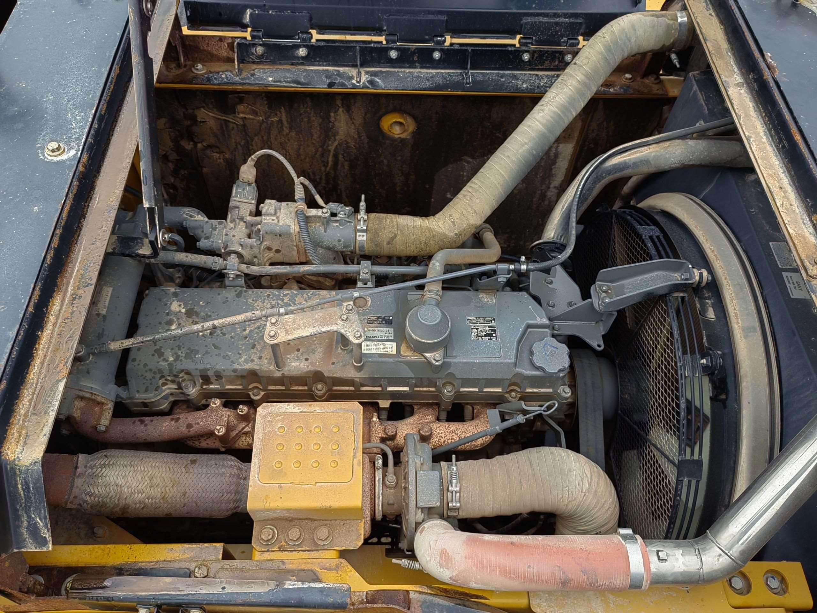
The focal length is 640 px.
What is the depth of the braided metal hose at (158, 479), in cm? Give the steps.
Edges: (44, 482), (248, 484)
Real span ≈ 37.7 cm
Span in pixels = √((248 − 44)² + (484 − 482)²) = 204 px
Depth = focal length × real span ÷ span in pixels = 640 × 37.7 ÷ 204 = 118.3 cm
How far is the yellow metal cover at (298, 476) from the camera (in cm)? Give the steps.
Edges: (306, 402), (306, 550)
Real span ≈ 28.3 cm
Span in pixels = 550 − 402 = 148 px
Depth = focal length × real span ÷ span in pixels = 640 × 28.3 ÷ 148 = 122.4 cm
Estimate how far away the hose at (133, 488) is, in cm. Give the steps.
Edges: (43, 480), (249, 482)
Real span ≈ 38.1 cm
Span in pixels = √((249 − 43)² + (482 − 480)²) = 206 px
Depth = focal length × real span ÷ span in pixels = 640 × 38.1 ÷ 206 = 118.4 cm
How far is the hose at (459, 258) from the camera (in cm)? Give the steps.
Edges: (422, 297), (497, 240)
Real span ≈ 19.9 cm
Span in pixels = √((497 − 422)² + (297 − 240)²) = 94 px
Depth = focal length × real span ÷ span in pixels = 640 × 19.9 ÷ 94 = 135.5 cm
